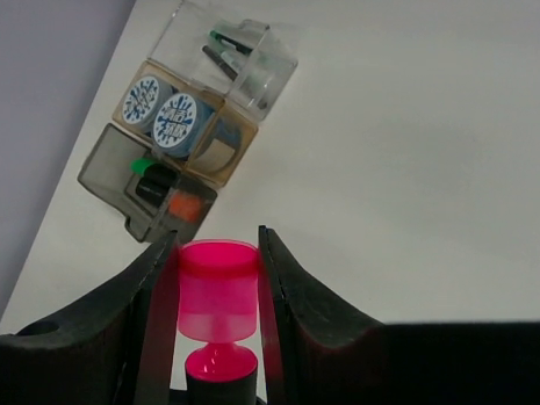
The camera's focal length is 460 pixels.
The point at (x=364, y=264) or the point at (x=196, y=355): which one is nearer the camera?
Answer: I'd say the point at (x=196, y=355).
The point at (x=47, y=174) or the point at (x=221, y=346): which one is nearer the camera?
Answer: I'd say the point at (x=221, y=346).
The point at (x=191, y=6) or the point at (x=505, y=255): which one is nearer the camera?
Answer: I'd say the point at (x=505, y=255).
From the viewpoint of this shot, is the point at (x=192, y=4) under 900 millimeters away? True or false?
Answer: True.
